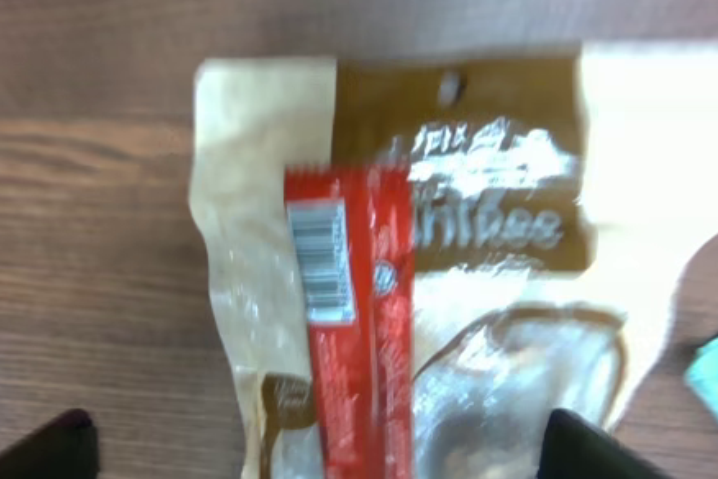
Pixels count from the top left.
- forward reach from the fingertips to the red stick wrapper located at column 368, row 383: 44 millimeters
- left-right and up-down from the tool axis to the pouch located at column 638, row 151: 89 millimeters to the right, 33 millimeters up
- the pouch located at column 638, row 151 camera range: 143 millimeters
- lateral correction for the red stick wrapper located at column 368, row 383: Right
